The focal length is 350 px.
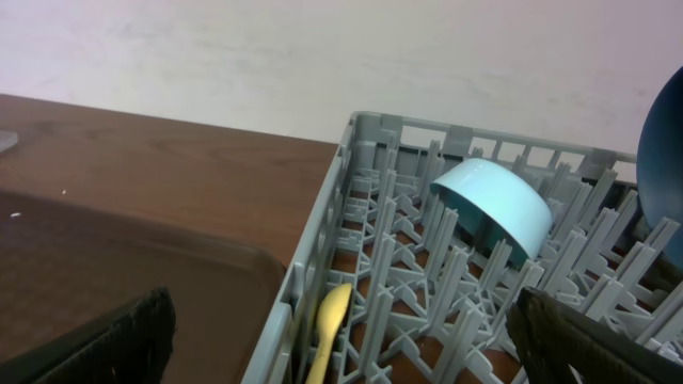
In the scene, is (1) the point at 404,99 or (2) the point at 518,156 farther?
(1) the point at 404,99

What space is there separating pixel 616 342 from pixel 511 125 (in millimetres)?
565

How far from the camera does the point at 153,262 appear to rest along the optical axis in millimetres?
323

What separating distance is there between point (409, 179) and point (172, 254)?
318 mm

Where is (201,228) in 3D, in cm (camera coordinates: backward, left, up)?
(-37.7, 14.9, -4.2)

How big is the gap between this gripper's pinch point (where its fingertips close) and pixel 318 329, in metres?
0.172

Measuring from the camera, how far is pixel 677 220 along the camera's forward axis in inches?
13.30

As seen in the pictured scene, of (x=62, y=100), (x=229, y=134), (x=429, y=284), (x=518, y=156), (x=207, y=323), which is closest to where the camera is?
(x=207, y=323)

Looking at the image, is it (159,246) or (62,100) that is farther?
(62,100)

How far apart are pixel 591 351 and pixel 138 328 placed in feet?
0.316

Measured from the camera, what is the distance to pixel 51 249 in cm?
32.1

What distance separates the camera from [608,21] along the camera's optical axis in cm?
48.4

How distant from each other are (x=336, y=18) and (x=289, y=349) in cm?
48.0

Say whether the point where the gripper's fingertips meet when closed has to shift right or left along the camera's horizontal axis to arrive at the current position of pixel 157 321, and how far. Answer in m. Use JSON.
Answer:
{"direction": "left", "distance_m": 0.046}

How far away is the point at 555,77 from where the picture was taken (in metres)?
0.523

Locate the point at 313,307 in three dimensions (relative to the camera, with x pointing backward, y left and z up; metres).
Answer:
(-0.251, 0.018, -0.085)

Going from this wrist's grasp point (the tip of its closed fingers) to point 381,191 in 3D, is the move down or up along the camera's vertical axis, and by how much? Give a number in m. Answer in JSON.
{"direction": "up", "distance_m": 0.033}

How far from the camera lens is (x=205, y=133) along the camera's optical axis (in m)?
0.590

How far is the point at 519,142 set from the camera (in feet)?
1.497

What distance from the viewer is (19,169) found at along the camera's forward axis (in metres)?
0.434

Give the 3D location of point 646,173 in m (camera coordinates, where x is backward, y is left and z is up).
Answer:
(-0.352, -0.317, 0.018)

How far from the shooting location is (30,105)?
611 millimetres

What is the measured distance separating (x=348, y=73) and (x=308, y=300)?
0.416 meters

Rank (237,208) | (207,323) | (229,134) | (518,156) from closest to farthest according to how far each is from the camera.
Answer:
(207,323) → (237,208) → (518,156) → (229,134)

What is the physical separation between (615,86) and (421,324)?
502mm

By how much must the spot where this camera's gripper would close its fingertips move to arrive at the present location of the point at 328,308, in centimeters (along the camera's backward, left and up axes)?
(-16.9, 0.7, -5.5)

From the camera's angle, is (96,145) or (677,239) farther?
(96,145)
